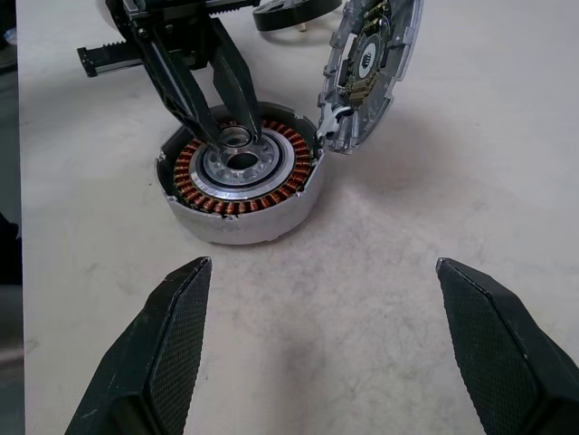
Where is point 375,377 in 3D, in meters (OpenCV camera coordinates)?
(0.037, 0.064, 0.143)

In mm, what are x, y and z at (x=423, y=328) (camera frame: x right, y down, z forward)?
(61, 48, 154)

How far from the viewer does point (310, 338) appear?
0.507 ft

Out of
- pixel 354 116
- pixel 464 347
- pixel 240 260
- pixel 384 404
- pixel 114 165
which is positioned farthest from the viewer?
pixel 114 165

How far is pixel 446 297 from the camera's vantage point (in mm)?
99

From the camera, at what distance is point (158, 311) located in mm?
75

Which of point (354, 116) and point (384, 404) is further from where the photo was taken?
point (354, 116)

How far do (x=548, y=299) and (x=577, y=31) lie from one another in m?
0.28

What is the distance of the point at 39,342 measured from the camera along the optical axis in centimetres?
16.1

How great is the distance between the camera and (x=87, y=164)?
0.24 meters

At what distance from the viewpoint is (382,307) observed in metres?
0.16

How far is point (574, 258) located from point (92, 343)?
0.748 feet

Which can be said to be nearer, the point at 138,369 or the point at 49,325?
the point at 138,369

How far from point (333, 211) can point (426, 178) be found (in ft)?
0.20

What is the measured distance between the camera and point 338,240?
0.19 metres

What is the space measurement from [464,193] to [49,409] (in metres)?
0.22

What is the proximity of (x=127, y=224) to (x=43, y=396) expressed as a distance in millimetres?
90

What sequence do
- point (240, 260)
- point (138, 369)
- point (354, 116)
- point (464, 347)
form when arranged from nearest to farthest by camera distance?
point (138, 369) < point (464, 347) < point (354, 116) < point (240, 260)

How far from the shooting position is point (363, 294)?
0.17 meters

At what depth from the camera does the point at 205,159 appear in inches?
7.71

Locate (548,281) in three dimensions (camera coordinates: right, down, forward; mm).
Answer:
(122, 30, 163)

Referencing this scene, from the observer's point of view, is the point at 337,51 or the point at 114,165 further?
the point at 114,165

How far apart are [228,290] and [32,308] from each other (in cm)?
9.6
